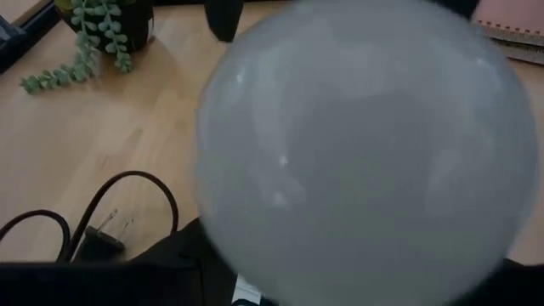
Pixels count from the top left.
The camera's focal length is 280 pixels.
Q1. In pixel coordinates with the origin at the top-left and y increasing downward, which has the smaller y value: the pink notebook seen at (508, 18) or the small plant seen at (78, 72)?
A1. the pink notebook

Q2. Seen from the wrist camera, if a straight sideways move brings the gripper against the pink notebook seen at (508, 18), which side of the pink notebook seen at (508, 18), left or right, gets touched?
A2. left

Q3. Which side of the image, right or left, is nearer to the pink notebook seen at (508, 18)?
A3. right

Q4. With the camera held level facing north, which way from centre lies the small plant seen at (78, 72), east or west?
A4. west

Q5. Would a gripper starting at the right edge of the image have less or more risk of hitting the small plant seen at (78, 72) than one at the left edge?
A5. less

